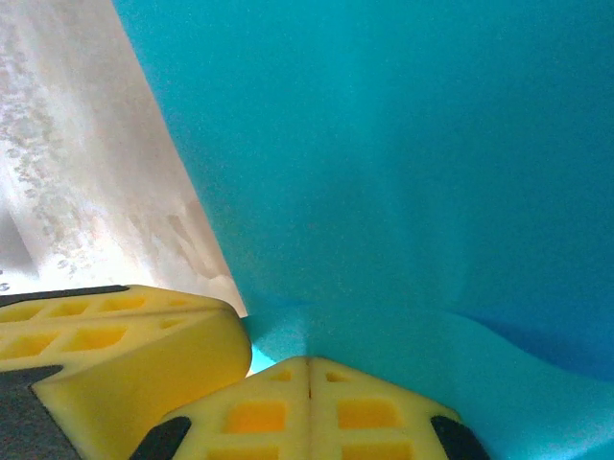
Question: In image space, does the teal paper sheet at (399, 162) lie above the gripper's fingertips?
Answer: Yes.

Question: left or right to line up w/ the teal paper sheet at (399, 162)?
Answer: Right.

